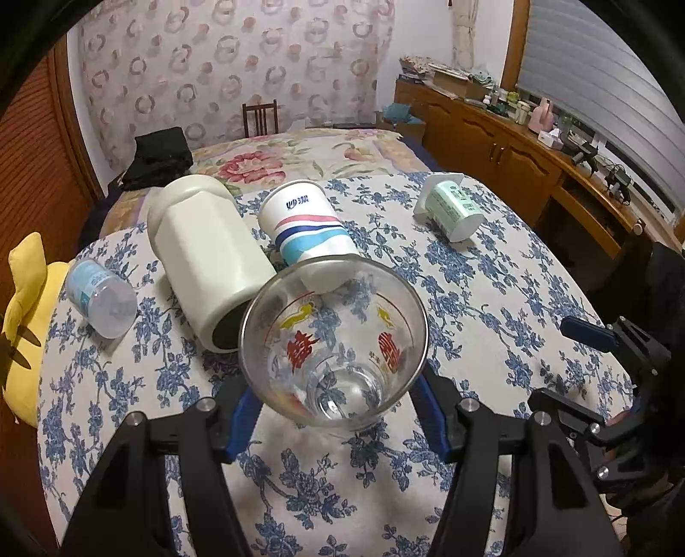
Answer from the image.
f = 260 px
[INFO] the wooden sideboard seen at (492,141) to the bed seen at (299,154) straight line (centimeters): 102
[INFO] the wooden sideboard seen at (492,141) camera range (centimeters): 109
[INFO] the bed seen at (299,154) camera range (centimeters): 99
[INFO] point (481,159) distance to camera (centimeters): 120
